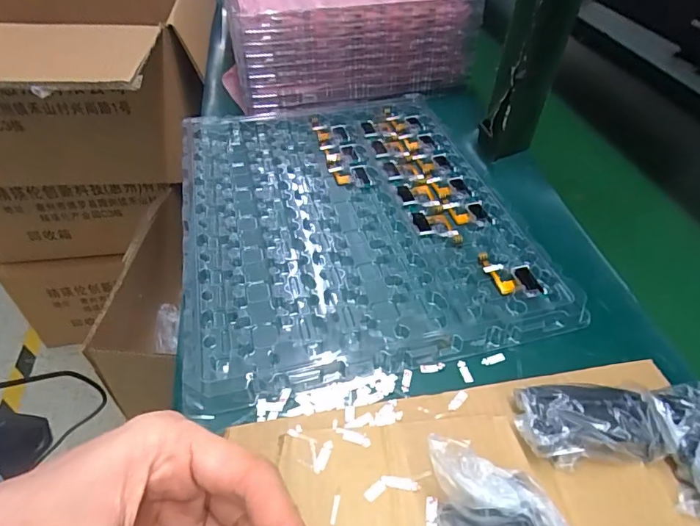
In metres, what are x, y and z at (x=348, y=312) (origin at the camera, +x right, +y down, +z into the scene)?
(-0.001, 0.039, 0.361)

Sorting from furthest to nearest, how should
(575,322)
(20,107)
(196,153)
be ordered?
(20,107) → (196,153) → (575,322)

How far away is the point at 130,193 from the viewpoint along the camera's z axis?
0.91 meters

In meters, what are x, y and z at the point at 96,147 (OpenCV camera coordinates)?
(-0.402, -0.183, 0.727)

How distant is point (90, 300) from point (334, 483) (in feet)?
3.24

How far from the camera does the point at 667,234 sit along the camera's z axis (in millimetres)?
593

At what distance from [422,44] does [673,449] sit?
51.1cm

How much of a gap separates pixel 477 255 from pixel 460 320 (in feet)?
0.25

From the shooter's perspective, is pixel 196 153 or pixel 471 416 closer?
pixel 471 416

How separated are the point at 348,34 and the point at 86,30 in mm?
351

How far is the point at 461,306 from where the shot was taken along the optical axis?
0.36 m

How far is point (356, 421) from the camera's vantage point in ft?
0.97

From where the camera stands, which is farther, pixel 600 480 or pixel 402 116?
pixel 402 116

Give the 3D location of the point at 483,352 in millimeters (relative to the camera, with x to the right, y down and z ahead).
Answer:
(98, 66, 337)

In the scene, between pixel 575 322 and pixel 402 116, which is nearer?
pixel 575 322

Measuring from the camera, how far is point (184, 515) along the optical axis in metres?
0.18

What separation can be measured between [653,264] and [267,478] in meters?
0.64

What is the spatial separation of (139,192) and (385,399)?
78.4 centimetres

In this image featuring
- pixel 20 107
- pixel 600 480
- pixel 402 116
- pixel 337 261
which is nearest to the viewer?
pixel 600 480

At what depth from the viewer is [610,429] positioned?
26.9cm

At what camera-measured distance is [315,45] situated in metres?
0.55

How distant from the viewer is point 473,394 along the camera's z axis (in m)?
0.31

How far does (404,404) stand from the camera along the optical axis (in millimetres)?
306
